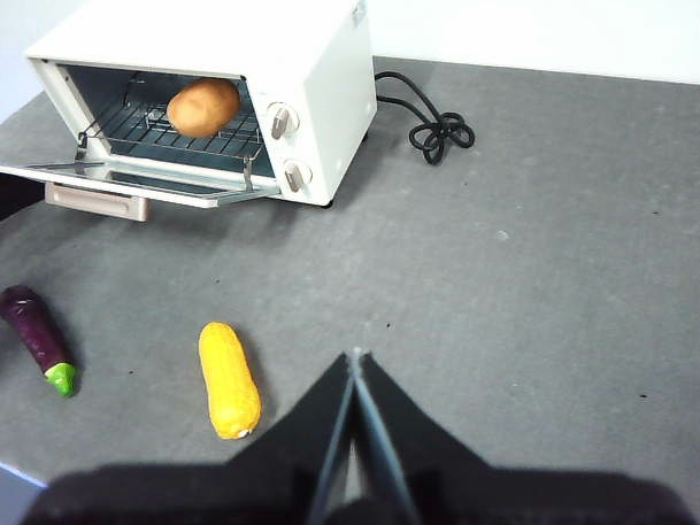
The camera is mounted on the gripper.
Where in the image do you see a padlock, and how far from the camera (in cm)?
I can't tell, because I don't see any padlock.
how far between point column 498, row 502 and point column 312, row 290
55.3 cm
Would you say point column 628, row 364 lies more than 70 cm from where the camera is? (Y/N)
N
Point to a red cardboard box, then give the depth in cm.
I don't see the red cardboard box anywhere in the frame.
